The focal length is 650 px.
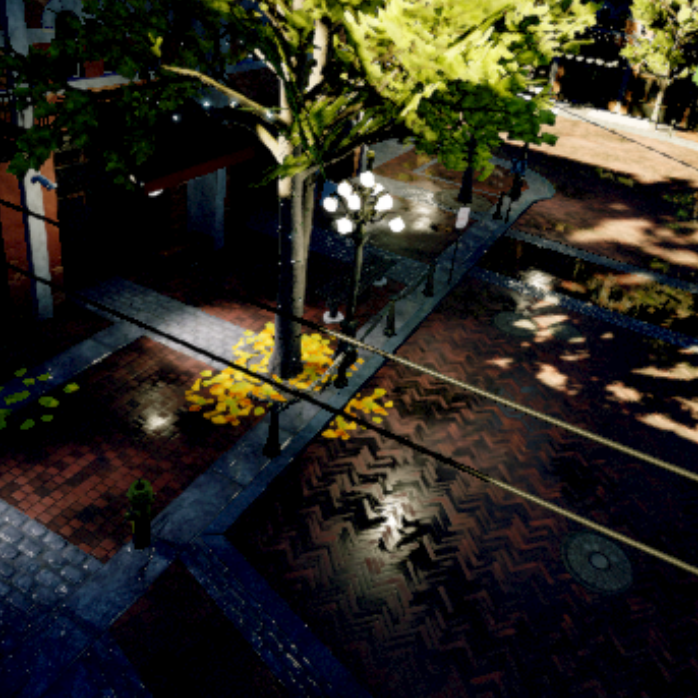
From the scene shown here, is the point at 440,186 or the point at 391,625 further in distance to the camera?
the point at 440,186

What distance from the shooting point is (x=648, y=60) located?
2930 cm

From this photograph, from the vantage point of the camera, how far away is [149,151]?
7.22 meters

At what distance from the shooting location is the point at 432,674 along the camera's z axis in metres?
7.94

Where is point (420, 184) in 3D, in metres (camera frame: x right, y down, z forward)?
(2.39, -5.49, 20.86)

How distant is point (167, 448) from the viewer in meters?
10.2

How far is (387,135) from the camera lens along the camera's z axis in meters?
8.08

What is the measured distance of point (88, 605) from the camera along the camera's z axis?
8129mm

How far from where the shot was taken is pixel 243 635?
7979 millimetres

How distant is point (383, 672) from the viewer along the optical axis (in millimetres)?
7914

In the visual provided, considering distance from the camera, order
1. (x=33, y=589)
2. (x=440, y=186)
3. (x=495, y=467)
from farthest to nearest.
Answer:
(x=440, y=186)
(x=495, y=467)
(x=33, y=589)

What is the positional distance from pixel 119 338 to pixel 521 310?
8.57 m

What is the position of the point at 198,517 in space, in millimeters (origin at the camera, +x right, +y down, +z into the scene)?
(-1931, 2126, 9213)

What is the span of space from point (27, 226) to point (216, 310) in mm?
3710

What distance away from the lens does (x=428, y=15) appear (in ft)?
20.8

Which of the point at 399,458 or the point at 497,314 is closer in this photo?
the point at 399,458

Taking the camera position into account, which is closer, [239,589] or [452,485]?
[239,589]

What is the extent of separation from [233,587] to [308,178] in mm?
5926

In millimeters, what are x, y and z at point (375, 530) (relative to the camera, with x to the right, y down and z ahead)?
(404, 2401, 9471)

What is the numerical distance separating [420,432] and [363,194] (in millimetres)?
4065

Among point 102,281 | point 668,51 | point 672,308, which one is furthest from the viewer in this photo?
point 668,51

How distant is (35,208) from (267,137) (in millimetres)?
4695

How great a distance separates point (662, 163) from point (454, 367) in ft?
66.4
